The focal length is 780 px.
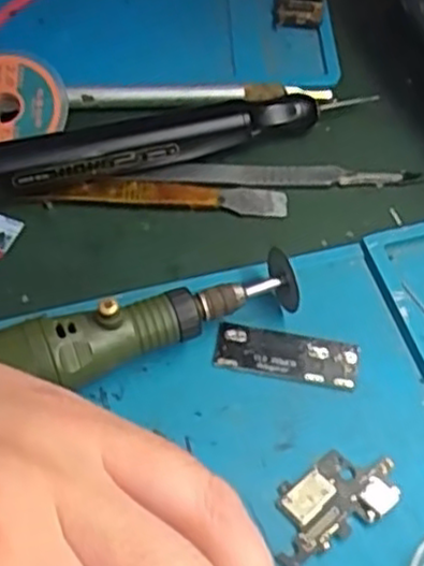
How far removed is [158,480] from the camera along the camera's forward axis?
0.153 metres

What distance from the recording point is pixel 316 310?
0.252 meters

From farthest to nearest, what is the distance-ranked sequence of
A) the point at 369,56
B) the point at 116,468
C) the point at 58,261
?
the point at 369,56
the point at 58,261
the point at 116,468

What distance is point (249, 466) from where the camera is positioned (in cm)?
22.2

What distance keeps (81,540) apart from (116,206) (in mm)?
162

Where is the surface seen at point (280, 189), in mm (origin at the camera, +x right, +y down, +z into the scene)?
(25, -34, 285)

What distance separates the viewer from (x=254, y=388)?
0.237m

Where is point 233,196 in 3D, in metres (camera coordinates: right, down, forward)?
(0.008, -0.031, 0.281)

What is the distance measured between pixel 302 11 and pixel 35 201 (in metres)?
0.141

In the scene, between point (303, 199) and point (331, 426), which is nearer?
point (331, 426)

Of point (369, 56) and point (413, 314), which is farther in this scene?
point (369, 56)

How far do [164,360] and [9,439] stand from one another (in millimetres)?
103

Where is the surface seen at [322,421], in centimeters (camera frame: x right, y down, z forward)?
(3.3, 4.1, 22.9)

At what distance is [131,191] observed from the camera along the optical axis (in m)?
0.279

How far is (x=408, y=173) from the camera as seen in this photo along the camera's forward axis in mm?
286

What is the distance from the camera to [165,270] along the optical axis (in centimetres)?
26.5

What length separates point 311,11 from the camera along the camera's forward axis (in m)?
0.329

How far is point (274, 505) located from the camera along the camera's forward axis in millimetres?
217

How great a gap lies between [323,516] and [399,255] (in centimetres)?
9.7

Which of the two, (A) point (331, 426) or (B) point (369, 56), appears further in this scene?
(B) point (369, 56)

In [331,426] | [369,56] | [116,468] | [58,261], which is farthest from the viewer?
[369,56]

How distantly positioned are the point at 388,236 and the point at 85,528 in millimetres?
166

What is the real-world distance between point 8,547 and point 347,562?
11.4 centimetres
